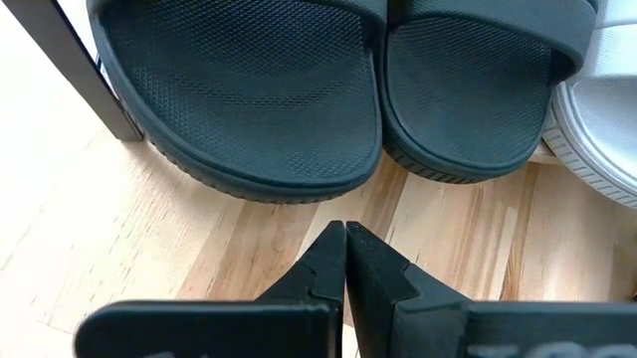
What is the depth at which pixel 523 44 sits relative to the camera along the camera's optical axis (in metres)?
0.146

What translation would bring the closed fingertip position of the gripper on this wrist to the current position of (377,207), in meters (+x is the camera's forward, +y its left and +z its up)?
(0.081, -0.023, 0.004)

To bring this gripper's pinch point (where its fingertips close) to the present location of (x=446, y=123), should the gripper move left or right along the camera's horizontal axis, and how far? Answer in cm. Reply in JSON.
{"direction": "right", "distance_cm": 4.0}

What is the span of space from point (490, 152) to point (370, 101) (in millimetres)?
58

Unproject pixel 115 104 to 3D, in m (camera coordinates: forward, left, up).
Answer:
(0.115, 0.074, 0.028)

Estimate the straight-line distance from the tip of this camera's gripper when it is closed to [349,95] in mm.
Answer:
50

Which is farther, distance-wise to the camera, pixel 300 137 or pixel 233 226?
pixel 233 226

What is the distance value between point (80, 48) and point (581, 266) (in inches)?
12.23

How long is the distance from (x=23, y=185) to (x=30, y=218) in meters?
0.015

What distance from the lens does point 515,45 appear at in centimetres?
14.4

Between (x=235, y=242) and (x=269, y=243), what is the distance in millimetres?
17

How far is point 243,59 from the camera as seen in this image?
0.332 ft

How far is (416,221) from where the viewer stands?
19.6 centimetres

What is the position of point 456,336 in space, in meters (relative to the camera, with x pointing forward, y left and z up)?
(0.039, -0.017, -0.019)

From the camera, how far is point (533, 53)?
0.149 meters

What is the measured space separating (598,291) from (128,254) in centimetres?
30.7

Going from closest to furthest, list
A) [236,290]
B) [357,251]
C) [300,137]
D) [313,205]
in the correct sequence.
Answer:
1. [357,251]
2. [300,137]
3. [236,290]
4. [313,205]

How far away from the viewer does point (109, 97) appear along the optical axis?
11.0cm

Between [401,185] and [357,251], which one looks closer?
[357,251]

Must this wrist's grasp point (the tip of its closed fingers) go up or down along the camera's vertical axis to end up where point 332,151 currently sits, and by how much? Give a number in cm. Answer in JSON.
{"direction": "up", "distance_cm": 2.9}

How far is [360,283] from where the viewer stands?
0.264 ft

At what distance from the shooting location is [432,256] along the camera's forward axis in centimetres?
19.5

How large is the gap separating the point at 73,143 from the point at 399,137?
0.146m

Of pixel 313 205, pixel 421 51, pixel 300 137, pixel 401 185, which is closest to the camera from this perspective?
pixel 300 137

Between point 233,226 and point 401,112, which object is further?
point 233,226

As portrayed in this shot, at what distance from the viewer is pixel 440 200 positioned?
205mm

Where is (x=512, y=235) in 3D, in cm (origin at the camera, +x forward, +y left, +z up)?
(21.8, -13.1, -3.6)
